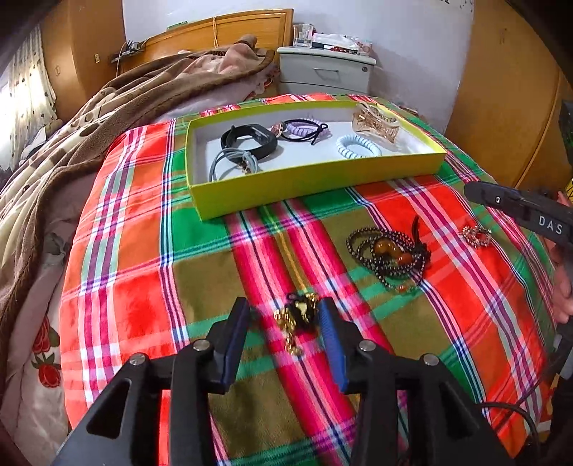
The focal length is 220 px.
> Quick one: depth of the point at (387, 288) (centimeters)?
13.3 cm
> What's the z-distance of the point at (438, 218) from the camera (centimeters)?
17.4 cm
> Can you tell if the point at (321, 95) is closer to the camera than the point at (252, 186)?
Nope
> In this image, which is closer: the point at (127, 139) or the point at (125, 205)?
The point at (125, 205)
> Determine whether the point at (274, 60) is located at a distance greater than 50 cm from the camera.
Yep
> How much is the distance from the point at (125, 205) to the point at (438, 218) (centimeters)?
30.9 cm
